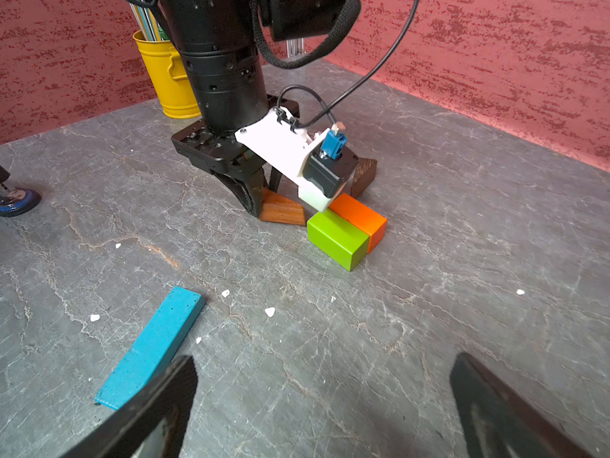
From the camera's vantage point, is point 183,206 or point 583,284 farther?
point 183,206

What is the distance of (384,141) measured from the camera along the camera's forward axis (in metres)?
0.423

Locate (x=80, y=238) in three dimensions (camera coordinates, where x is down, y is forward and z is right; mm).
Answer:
(9, 319, -255)

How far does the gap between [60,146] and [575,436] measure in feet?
2.256

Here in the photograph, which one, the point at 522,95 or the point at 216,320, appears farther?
the point at 522,95

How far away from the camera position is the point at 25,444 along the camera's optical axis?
199mm

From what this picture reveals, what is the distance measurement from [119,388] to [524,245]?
39.7cm

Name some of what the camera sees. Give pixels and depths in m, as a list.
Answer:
- orange block [359,221]: 0.276 m
- green block [336,240]: 0.262 m
- blue bar [152,346]: 0.221 m
- grey tabletop [478,276]: 0.262 m

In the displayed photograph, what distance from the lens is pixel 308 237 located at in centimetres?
30.3

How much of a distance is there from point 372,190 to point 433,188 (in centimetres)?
8.3

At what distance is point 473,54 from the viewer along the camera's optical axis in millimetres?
437

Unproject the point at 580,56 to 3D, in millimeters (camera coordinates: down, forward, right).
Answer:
(-223, 339, 382)

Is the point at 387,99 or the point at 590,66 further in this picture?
the point at 387,99

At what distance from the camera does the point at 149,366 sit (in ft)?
0.696

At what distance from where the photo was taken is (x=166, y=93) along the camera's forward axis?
0.463m

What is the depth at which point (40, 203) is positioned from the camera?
0.359 m

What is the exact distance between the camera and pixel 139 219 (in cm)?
33.3

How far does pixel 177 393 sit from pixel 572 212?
43.6cm
